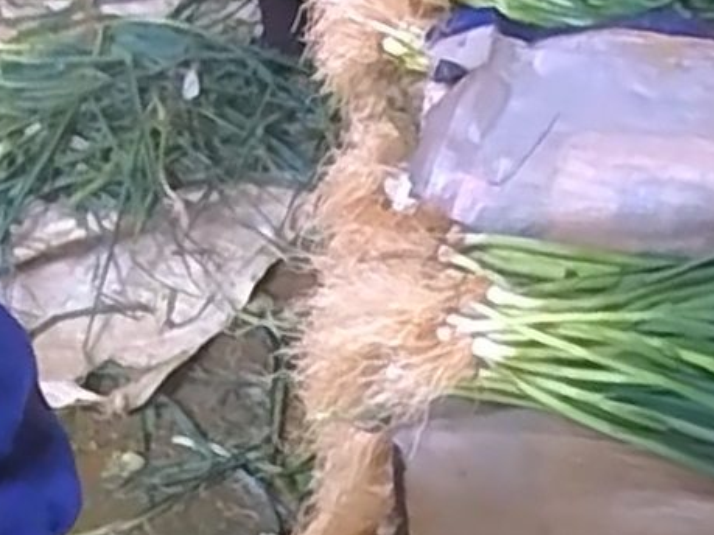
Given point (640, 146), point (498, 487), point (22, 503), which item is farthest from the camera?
point (640, 146)

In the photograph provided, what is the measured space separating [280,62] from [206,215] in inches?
14.72

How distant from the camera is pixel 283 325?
1.683 metres

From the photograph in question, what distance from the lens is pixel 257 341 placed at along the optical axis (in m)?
1.689

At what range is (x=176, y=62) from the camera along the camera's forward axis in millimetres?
1958

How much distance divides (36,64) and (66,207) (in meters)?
0.329

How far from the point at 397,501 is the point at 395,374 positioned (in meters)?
0.118

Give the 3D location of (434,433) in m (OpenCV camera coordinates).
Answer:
(0.069, 0.150, 0.963)

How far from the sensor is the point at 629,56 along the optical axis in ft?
3.819

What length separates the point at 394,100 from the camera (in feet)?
4.136

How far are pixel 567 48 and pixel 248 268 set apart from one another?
2.502 feet

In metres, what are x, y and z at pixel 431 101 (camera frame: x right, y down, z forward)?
(0.080, -0.182, 1.175)

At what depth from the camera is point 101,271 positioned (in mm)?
1739

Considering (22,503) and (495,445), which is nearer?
(22,503)

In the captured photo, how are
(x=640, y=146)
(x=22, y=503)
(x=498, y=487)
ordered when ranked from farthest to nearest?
(x=640, y=146), (x=498, y=487), (x=22, y=503)

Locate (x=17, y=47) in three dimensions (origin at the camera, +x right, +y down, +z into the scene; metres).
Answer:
(-0.652, -0.422, 2.009)

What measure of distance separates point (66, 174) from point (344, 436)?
964 millimetres

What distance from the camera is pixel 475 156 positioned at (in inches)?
44.15

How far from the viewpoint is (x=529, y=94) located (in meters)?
1.164

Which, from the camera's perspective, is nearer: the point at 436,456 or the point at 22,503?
the point at 22,503

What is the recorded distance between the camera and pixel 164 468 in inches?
60.93

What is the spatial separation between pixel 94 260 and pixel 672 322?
109.0 cm
